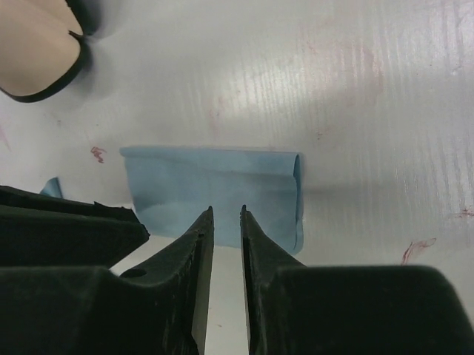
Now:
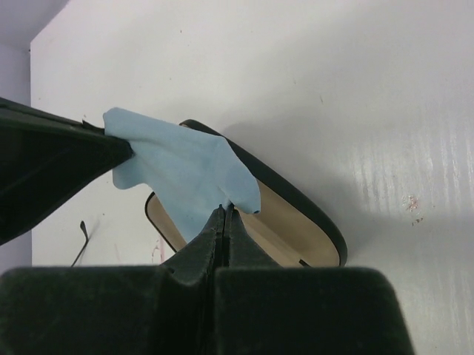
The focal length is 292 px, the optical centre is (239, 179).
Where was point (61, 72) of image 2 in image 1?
out of view
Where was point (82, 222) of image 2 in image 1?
out of view
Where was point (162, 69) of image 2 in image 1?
out of view
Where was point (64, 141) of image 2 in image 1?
moved
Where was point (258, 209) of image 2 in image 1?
moved
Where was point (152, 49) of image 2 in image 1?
out of view
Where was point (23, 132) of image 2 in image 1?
moved
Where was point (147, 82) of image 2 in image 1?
out of view
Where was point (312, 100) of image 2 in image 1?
out of view
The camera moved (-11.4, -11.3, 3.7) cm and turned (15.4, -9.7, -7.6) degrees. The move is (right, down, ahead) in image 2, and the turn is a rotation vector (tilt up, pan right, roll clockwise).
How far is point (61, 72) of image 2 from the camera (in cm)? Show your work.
In image 1: out of view, so can't triangulate
Depth by eye ≈ 47.6 cm
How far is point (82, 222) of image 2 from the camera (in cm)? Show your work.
In image 1: out of view, so can't triangulate
Depth by eye ≈ 41.5 cm
